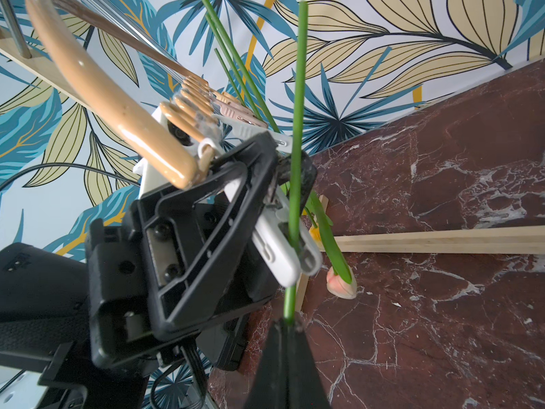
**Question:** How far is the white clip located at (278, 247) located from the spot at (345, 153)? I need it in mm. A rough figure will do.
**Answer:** Approximately 619 millimetres.

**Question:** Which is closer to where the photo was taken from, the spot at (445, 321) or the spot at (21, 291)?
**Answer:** The spot at (21, 291).

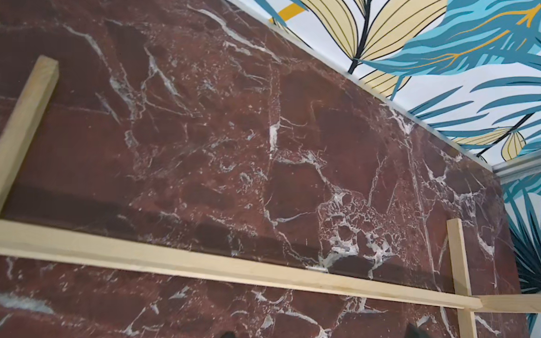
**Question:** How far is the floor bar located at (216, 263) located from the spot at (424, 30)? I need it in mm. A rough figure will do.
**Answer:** Approximately 440 millimetres.

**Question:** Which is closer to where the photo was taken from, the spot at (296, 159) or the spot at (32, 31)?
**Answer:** The spot at (32, 31).

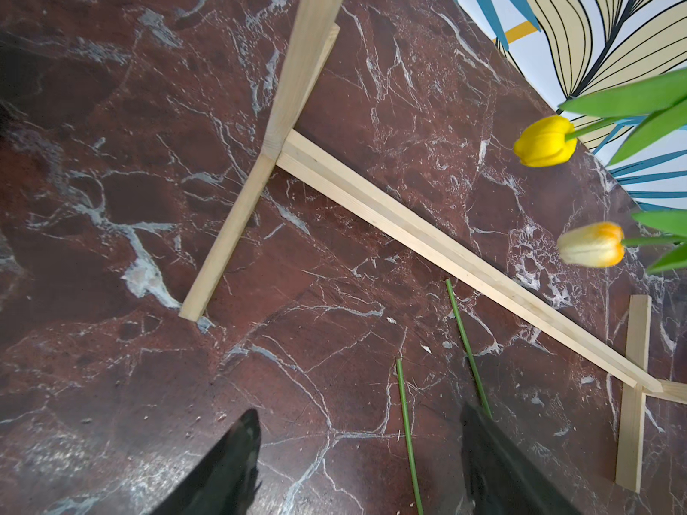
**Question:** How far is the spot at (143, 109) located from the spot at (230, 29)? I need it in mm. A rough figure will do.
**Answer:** Approximately 102 millimetres.

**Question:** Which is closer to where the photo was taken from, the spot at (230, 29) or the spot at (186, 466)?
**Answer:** The spot at (186, 466).

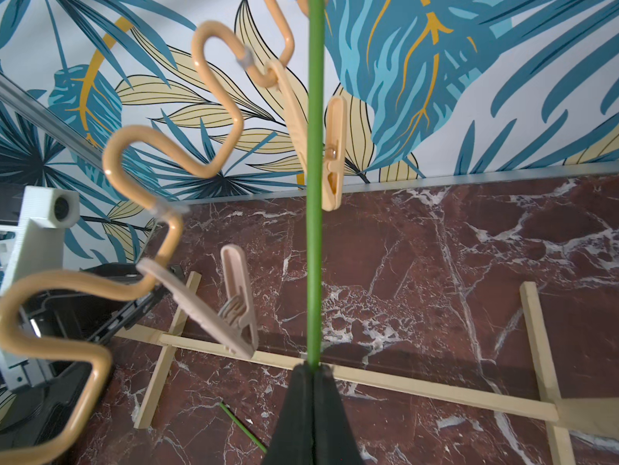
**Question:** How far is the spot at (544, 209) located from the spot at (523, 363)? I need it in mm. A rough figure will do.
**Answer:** Approximately 219 millimetres.

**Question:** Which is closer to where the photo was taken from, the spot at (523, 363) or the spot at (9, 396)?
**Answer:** The spot at (523, 363).

